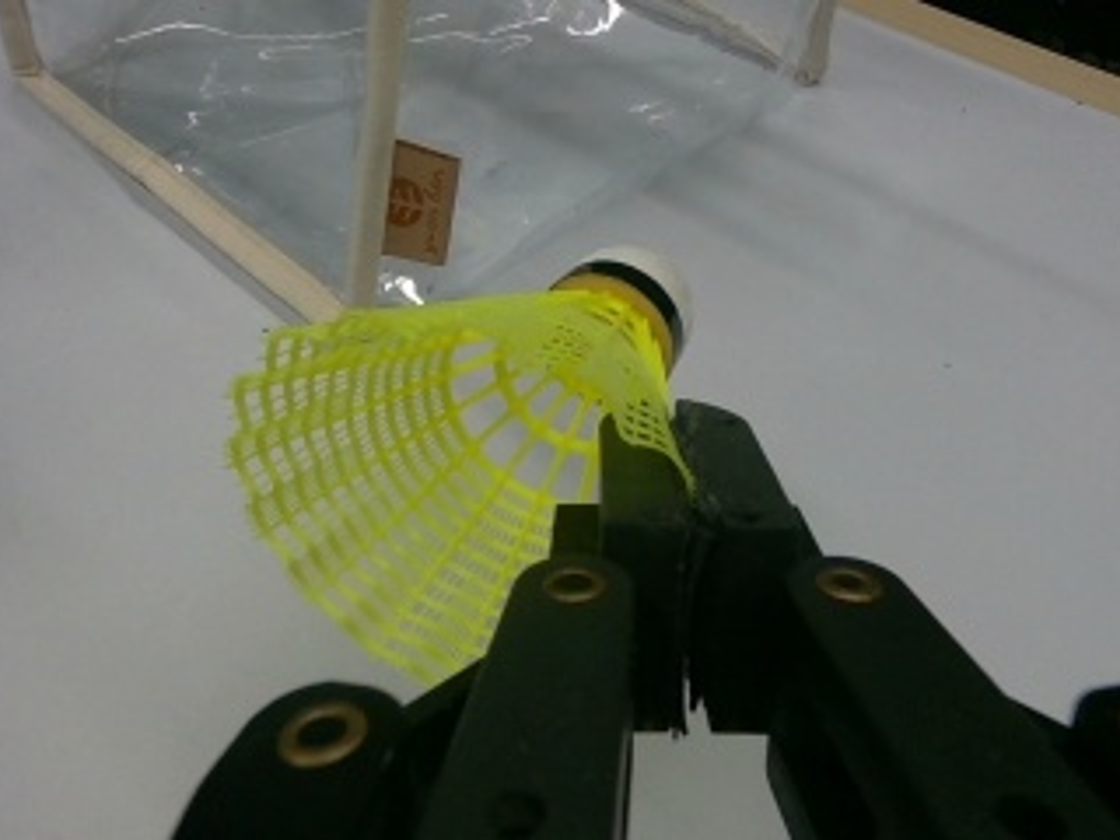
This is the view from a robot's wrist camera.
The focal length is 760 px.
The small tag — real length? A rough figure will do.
3 centimeters

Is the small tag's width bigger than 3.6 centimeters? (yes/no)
no

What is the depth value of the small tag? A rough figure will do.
20 centimeters

